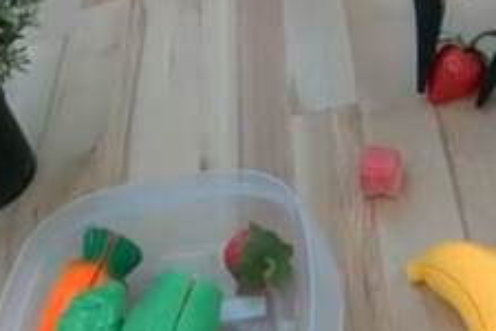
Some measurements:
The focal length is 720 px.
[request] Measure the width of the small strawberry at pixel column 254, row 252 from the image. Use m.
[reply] It's about 0.034 meters across.
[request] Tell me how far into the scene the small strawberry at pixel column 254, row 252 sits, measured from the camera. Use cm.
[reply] The depth is 35.9 centimeters.
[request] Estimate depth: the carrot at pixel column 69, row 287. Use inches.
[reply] It's about 14.4 inches away.
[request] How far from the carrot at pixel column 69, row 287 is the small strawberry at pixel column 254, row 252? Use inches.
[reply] About 3.8 inches.
